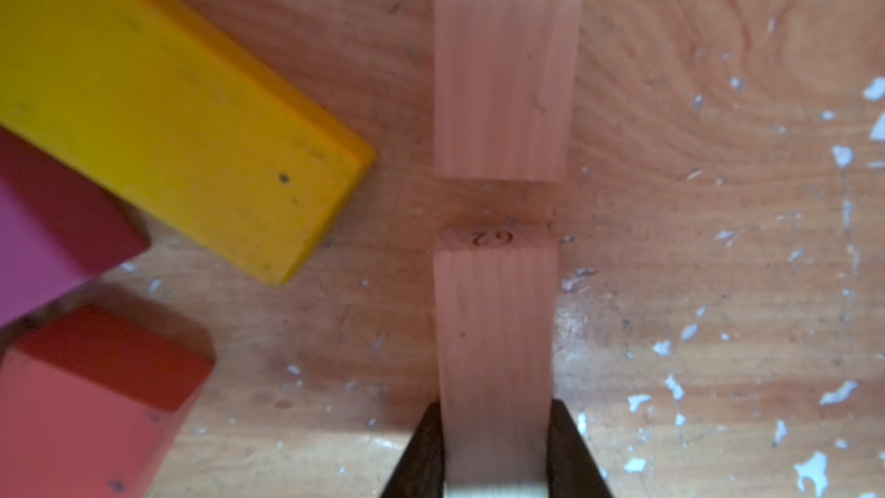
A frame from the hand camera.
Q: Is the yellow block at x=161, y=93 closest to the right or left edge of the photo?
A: Left.
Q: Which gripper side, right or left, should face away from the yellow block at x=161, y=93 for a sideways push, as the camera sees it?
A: Right.
